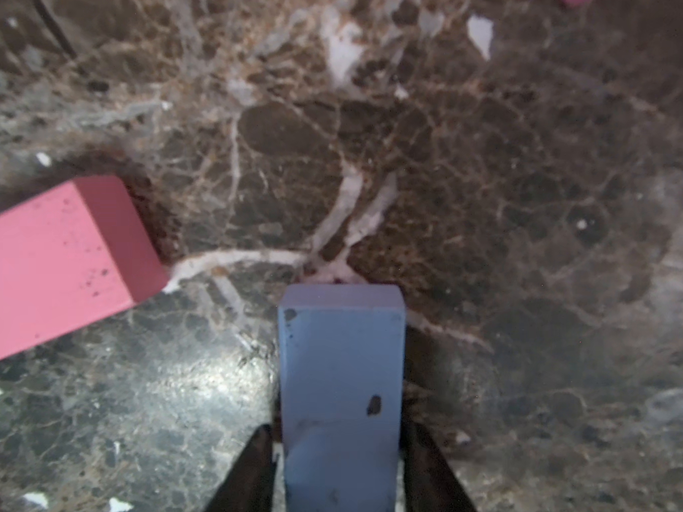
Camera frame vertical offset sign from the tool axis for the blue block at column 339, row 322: up
